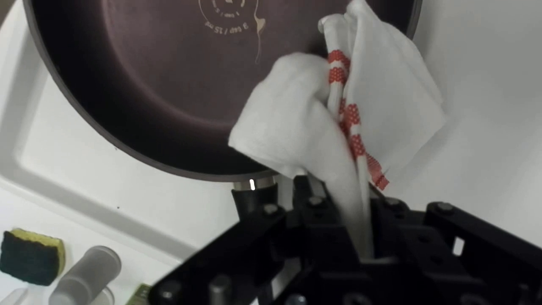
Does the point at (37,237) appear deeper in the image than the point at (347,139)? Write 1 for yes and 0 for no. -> 1
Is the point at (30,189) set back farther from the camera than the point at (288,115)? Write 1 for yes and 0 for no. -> 1
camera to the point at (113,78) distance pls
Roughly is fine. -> approximately 12 inches
